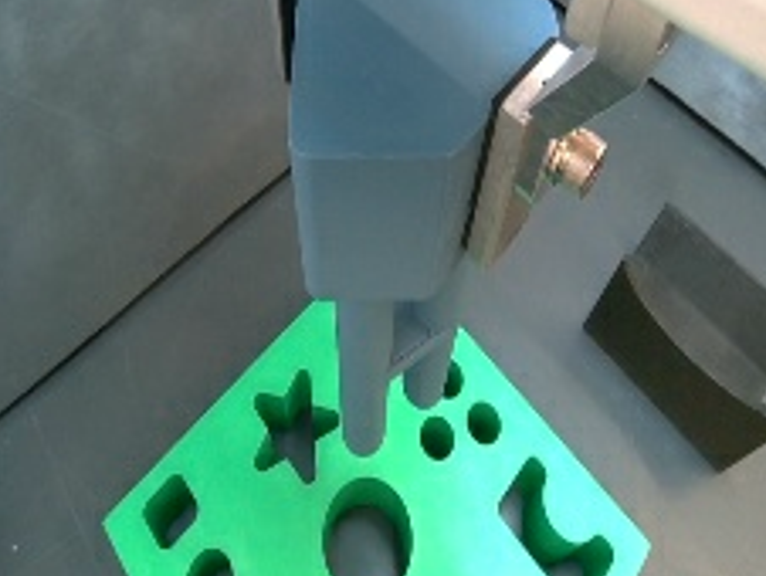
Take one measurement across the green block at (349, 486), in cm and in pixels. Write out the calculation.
True size ≈ 28.0 cm
Edges: (137, 486), (598, 486)
Size in pixels = 598 − 137 = 461 px
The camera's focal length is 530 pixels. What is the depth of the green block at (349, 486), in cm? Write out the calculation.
Depth = focal length × true size ÷ size in pixels = 530 × 28.0 ÷ 461 = 32.2 cm
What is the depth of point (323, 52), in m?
0.13
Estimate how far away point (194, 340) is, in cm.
41.6
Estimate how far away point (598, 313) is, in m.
0.40
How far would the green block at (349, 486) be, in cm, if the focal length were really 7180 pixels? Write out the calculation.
Depth = focal length × true size ÷ size in pixels = 7180 × 28.0 ÷ 461 = 436.1 cm
